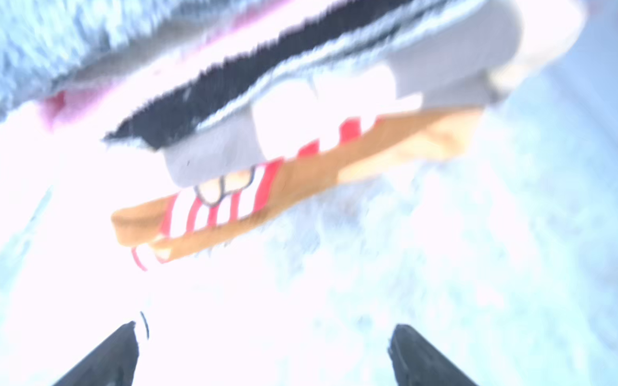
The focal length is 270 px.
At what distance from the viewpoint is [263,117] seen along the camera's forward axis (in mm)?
139

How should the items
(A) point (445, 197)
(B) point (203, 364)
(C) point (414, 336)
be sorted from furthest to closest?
(A) point (445, 197) > (B) point (203, 364) > (C) point (414, 336)

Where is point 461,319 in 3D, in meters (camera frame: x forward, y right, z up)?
(0.202, 0.102, -0.081)

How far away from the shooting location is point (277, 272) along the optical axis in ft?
0.718

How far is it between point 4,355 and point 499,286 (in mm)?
421

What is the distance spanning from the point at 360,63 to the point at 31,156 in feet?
1.331

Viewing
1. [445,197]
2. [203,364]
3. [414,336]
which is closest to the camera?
[414,336]

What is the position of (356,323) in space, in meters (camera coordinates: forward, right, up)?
(0.203, 0.033, -0.089)

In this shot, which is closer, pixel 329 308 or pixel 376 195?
pixel 329 308

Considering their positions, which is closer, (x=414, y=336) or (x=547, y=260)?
(x=414, y=336)

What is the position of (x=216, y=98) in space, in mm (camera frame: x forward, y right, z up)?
(130, -48, 45)

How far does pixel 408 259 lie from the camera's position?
21.6 cm

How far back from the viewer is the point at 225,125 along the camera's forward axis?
0.456 ft

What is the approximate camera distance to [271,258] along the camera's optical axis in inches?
8.75

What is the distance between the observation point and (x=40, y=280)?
0.758ft

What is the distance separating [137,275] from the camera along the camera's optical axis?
22.5 centimetres

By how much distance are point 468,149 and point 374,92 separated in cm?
13.8

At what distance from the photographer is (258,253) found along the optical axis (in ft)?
0.736

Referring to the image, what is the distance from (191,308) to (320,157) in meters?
0.158

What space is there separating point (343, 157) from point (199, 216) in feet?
0.385

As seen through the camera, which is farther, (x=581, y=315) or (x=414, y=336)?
(x=581, y=315)

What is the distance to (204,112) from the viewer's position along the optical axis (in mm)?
133

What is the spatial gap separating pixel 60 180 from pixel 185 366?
0.249 m
